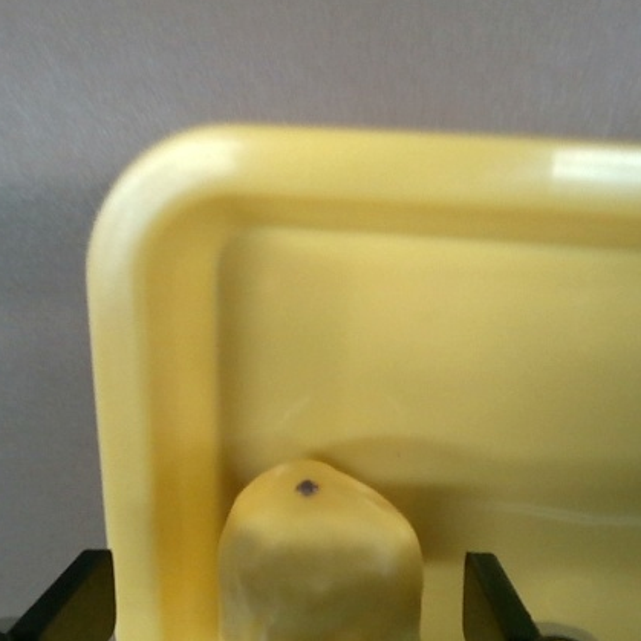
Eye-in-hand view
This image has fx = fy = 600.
Do you know how far the fingertips are from the potato @ column 320, row 597, in cm? A rough figure will do. Digits only.
2
